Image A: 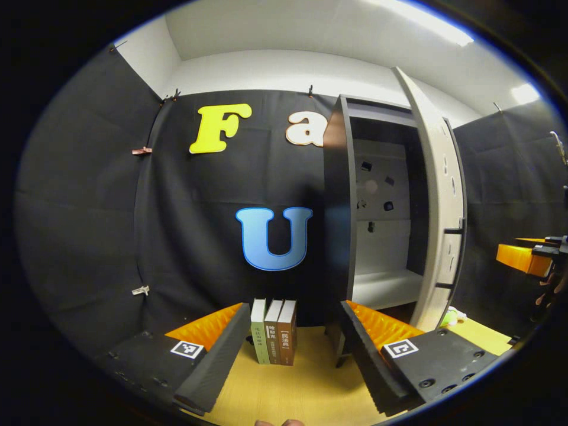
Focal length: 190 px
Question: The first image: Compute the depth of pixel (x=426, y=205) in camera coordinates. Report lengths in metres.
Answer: about 0.568 m

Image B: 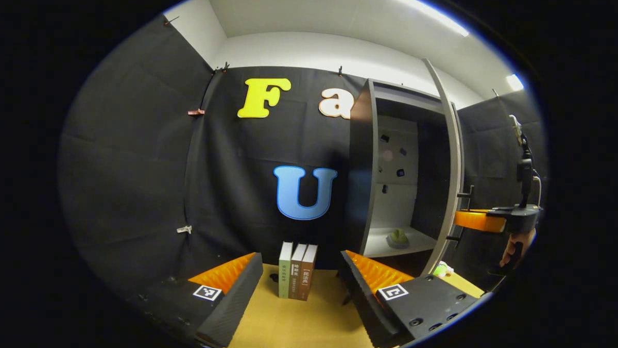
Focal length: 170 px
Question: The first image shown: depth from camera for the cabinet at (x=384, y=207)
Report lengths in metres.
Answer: about 0.694 m

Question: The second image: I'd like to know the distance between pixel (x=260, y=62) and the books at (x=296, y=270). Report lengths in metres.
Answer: about 1.337 m

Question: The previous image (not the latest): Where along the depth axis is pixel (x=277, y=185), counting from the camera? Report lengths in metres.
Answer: about 0.819 m

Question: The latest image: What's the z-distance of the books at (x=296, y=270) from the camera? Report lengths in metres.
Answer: about 0.490 m

